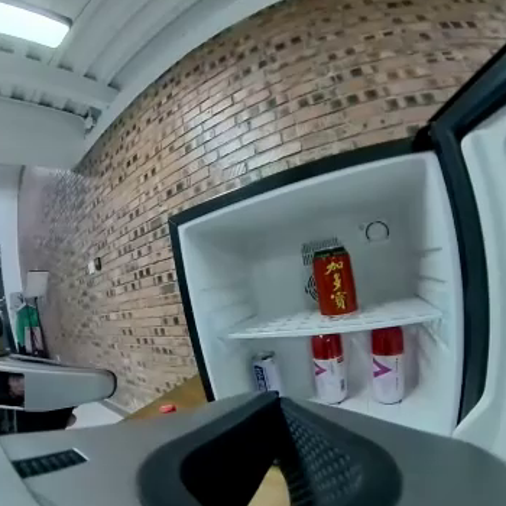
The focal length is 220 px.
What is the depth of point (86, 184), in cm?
141.8
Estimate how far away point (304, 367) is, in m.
0.502
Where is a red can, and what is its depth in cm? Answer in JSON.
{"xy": [333, 275], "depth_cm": 33.7}
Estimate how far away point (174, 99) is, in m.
0.919
